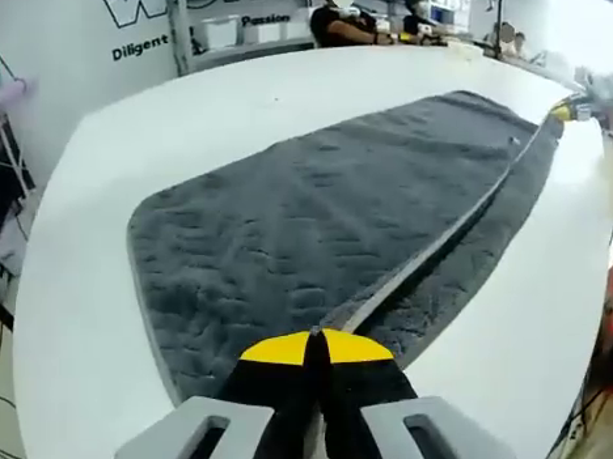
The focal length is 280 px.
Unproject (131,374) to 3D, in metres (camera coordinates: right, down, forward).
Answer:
(-0.117, 0.099, 0.140)

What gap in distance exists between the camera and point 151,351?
154 millimetres

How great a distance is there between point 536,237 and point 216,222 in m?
0.307

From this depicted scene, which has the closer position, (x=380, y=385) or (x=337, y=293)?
(x=380, y=385)

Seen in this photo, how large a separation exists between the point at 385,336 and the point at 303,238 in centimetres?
9.9

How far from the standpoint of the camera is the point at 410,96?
0.494 meters

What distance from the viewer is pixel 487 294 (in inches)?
6.76

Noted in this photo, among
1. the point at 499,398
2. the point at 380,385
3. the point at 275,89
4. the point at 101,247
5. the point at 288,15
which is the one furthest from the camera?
the point at 288,15

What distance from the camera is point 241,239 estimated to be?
0.219m

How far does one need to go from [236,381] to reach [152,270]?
158 mm

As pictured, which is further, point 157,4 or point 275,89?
point 157,4

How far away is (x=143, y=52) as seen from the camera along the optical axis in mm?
1771

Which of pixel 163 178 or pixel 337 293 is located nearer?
pixel 337 293

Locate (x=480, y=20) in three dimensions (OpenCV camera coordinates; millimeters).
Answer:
(3296, -3910, 3336)

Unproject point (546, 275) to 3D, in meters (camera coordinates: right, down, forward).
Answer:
(0.210, 0.045, 0.173)

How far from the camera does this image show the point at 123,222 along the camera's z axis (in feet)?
0.827

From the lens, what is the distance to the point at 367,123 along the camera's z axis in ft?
1.211

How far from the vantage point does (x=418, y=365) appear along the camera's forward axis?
0.143 m

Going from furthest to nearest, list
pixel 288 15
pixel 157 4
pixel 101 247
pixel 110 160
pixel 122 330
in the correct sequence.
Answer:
1. pixel 288 15
2. pixel 157 4
3. pixel 110 160
4. pixel 101 247
5. pixel 122 330

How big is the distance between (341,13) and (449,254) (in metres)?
1.989

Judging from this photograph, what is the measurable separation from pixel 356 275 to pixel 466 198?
14.5 centimetres

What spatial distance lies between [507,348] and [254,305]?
175 mm

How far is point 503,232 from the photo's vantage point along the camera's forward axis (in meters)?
0.207
